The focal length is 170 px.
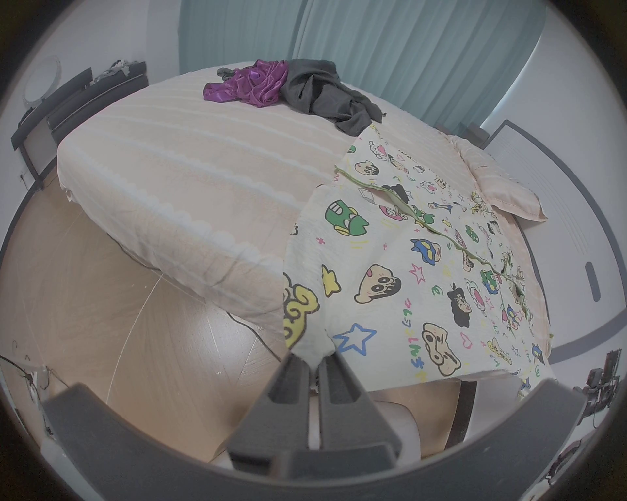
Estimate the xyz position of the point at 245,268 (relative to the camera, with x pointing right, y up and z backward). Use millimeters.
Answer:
(-65, -17, -156)

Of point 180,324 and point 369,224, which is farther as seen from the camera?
point 180,324

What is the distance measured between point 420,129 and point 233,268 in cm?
103.4

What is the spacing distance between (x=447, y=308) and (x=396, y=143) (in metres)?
0.452

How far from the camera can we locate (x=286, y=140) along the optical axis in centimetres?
25.7

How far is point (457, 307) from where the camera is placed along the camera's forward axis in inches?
6.28

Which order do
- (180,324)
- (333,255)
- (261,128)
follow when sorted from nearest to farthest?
(333,255) → (261,128) → (180,324)

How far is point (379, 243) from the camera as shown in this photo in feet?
0.560

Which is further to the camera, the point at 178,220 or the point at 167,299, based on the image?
the point at 167,299

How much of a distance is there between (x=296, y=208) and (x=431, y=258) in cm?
17.5

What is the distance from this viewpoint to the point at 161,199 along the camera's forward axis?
0.152 m

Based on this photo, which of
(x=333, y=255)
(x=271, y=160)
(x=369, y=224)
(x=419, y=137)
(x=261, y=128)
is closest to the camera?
(x=333, y=255)

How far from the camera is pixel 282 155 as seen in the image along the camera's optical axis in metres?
0.231

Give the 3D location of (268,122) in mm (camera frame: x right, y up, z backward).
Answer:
(-89, 256, -281)

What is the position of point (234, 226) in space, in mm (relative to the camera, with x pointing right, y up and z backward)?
(-79, 24, -160)

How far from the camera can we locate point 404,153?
0.351 metres

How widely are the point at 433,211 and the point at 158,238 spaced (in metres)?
0.421

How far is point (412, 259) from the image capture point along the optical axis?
0.564ft

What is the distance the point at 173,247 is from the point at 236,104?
379 millimetres

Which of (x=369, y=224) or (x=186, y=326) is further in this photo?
(x=186, y=326)

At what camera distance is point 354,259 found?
0.154 meters

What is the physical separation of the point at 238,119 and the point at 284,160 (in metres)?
0.170

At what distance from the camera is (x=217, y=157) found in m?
0.196
